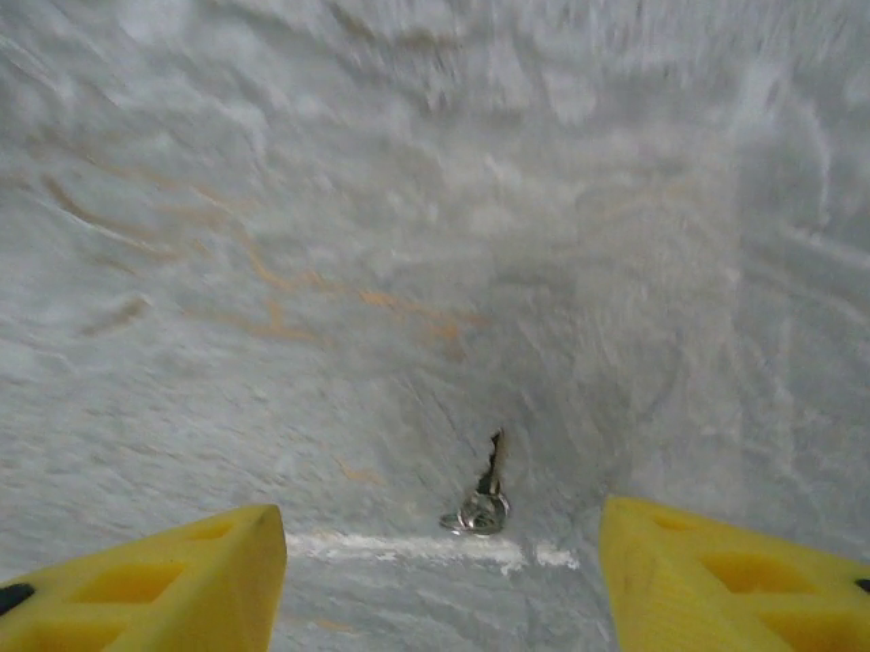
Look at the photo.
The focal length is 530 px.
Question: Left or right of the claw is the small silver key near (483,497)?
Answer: right

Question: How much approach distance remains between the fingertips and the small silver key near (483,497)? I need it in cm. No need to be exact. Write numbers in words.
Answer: four centimetres

